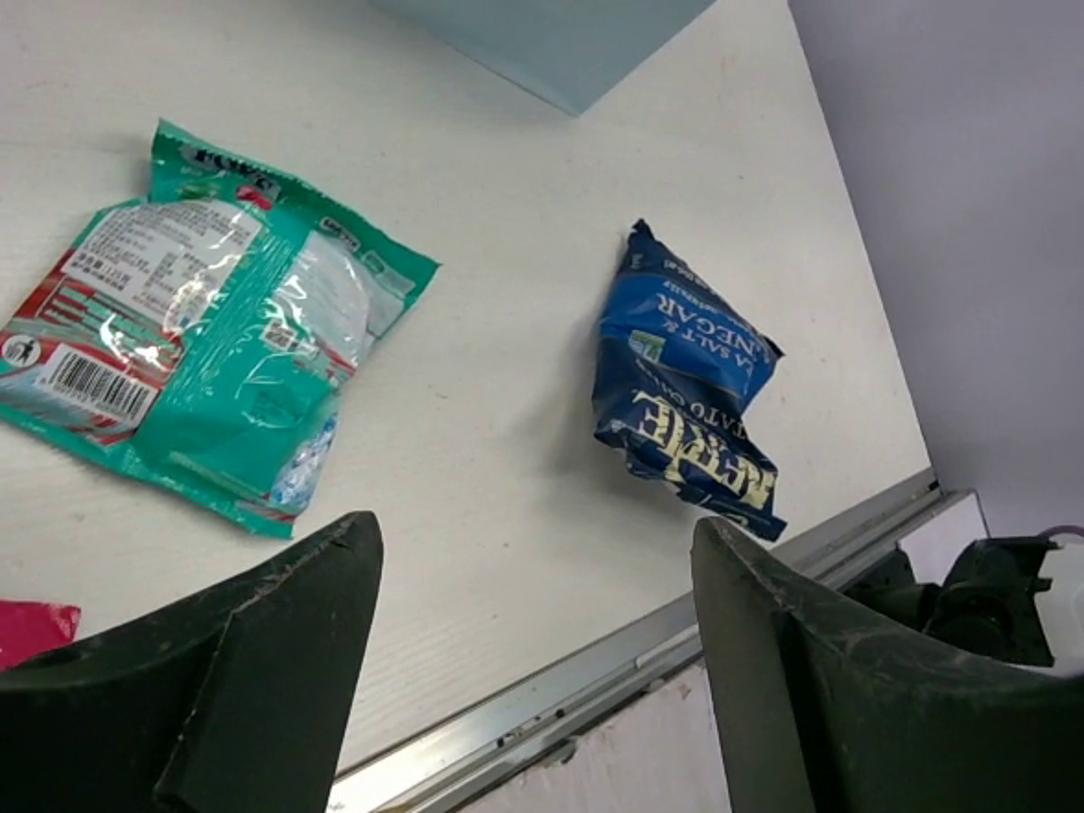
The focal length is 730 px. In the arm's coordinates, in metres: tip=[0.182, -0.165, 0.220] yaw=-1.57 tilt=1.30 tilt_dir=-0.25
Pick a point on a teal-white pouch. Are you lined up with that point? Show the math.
Teal-white pouch: at (196, 323)
Where the gripper would land, going straight down: (227, 607)
Error right in the image ≈ -0.036 m
Error up in the image ≈ 0.106 m
Image right, in the arm's axes = (cos(yaw), sin(yaw)) = (cos(-1.57), sin(-1.57)) = (0.001, -1.000)
Image up, in the arm's axes = (-sin(yaw), cos(yaw)) = (1.000, 0.001)
Move = error right × image right + error up × image up = -0.036 × (0.001, -1.000) + 0.106 × (1.000, 0.001) = (0.106, 0.036) m
Goal = tip + move = (0.182, -0.165) + (0.106, 0.036) = (0.288, -0.129) m
Distance to move = √(0.106² + 0.036²) = 0.112 m
Lined up (within 0.02 m)? 0.112 ≥ 0.02, so no
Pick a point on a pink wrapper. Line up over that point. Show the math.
Pink wrapper: at (17, 631)
Where the gripper would land, going straight down: (227, 607)
Error right in the image ≈ -0.070 m
Error up in the image ≈ -0.013 m
Image right, in the arm's axes = (cos(yaw), sin(yaw)) = (cos(-1.57), sin(-1.57)) = (0.001, -1.000)
Image up, in the arm's axes = (-sin(yaw), cos(yaw)) = (1.000, 0.001)
Move = error right × image right + error up × image up = -0.070 × (0.001, -1.000) + (-0.013) × (1.000, 0.001) = (-0.013, 0.070) m
Goal = tip + move = (0.182, -0.165) + (-0.013, 0.070) = (0.169, -0.095) m
Distance to move = √((-0.013)² + 0.070²) = 0.071 m
Lined up before the move (within 0.02 m)? 0.071 ≥ 0.02, so no
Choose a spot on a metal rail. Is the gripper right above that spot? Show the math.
Metal rail: at (537, 710)
Where the gripper would land, going straight down: (227, 607)
Error right in the image ≈ 0.165 m
Error up in the image ≈ -0.042 m
Image right, in the arm's axes = (cos(yaw), sin(yaw)) = (cos(-1.57), sin(-1.57)) = (0.001, -1.000)
Image up, in the arm's axes = (-sin(yaw), cos(yaw)) = (1.000, 0.001)
Move = error right × image right + error up × image up = 0.165 × (0.001, -1.000) + (-0.042) × (1.000, 0.001) = (-0.042, -0.165) m
Goal = tip + move = (0.182, -0.165) + (-0.042, -0.165) = (0.140, -0.330) m
Distance to move = √((-0.042)² + (-0.165)²) = 0.170 m
Lined up (within 0.02 m)? 0.170 ≥ 0.02, so no
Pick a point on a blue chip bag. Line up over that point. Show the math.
Blue chip bag: at (684, 384)
Where the gripper would land, going straight down: (227, 607)
Error right in the image ≈ 0.231 m
Error up in the image ≈ 0.146 m
Image right, in the arm's axes = (cos(yaw), sin(yaw)) = (cos(-1.57), sin(-1.57)) = (0.001, -1.000)
Image up, in the arm's axes = (-sin(yaw), cos(yaw)) = (1.000, 0.001)
Move = error right × image right + error up × image up = 0.231 × (0.001, -1.000) + 0.146 × (1.000, 0.001) = (0.146, -0.231) m
Goal = tip + move = (0.182, -0.165) + (0.146, -0.231) = (0.328, -0.396) m
Distance to move = √(0.146² + (-0.231)²) = 0.273 m
Lined up before the move (within 0.02 m)? 0.273 ≥ 0.02, so no
